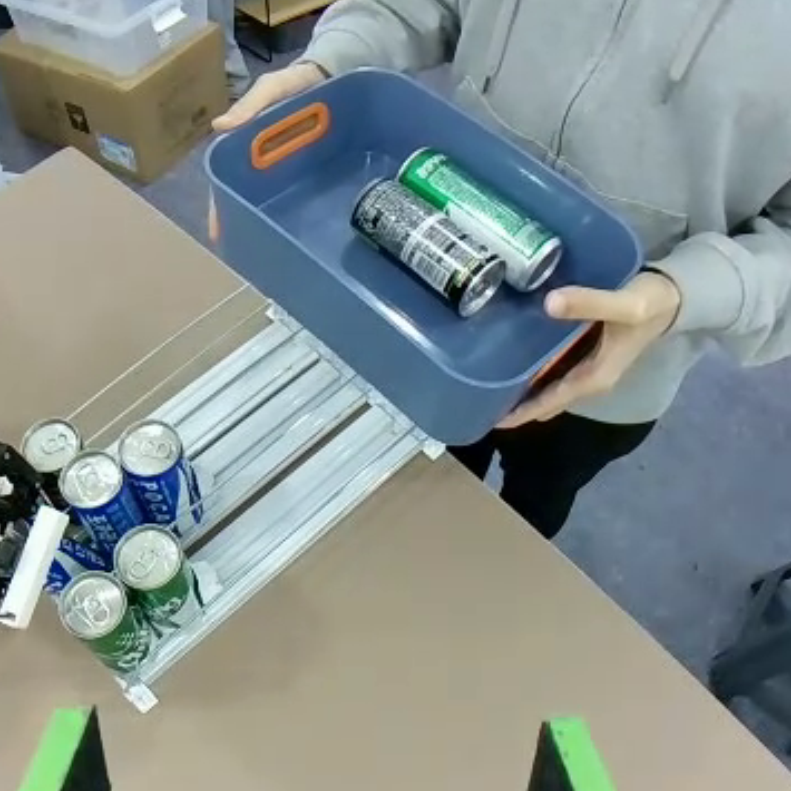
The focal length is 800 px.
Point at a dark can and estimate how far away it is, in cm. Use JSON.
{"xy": [397, 221], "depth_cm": 56.5}
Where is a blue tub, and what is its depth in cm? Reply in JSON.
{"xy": [288, 172], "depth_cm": 62.4}
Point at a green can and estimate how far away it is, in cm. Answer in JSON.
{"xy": [531, 250], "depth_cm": 53.7}
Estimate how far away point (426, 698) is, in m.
0.676
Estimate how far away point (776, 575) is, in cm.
154.8
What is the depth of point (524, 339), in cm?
56.9
